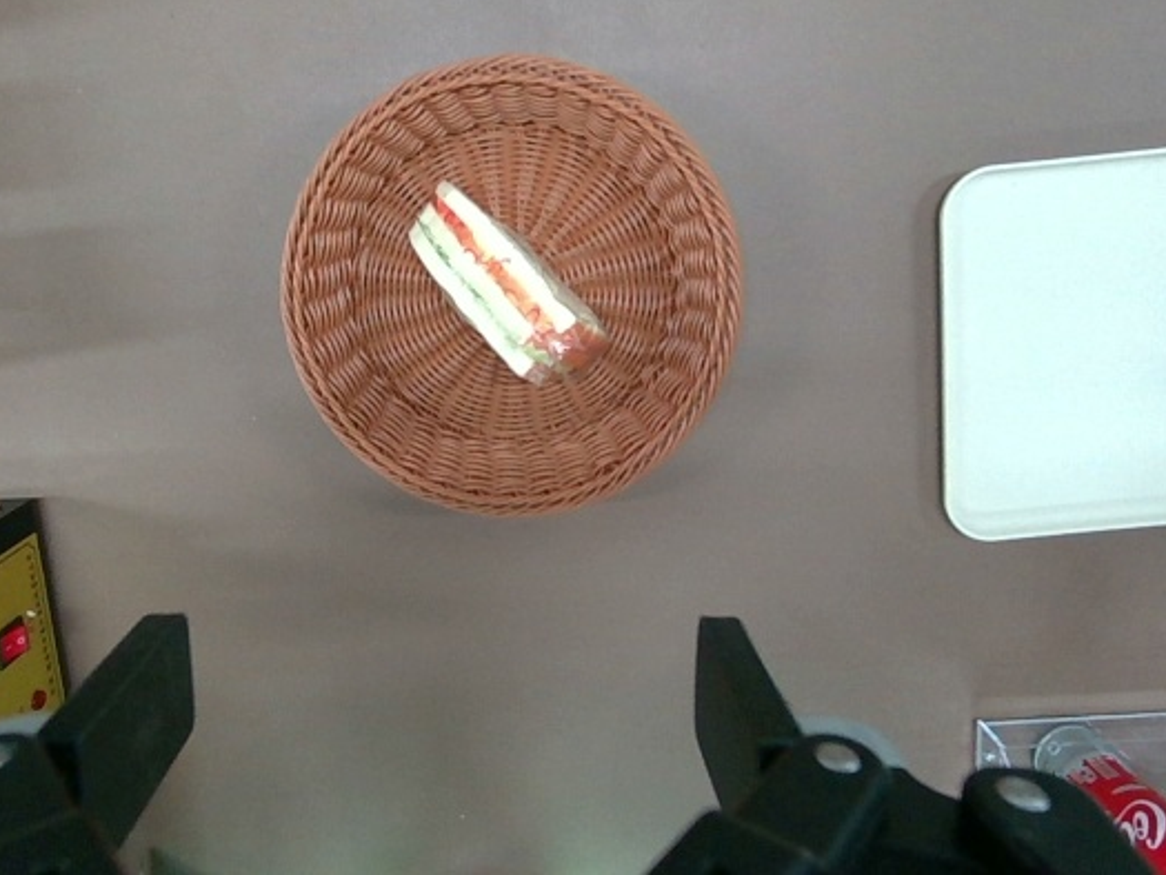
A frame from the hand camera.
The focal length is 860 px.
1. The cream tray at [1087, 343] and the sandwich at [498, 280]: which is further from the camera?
cream tray
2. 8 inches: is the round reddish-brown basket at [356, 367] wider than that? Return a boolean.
True
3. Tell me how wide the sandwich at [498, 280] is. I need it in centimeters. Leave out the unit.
5.3
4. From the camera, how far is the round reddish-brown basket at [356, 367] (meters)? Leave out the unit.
0.589
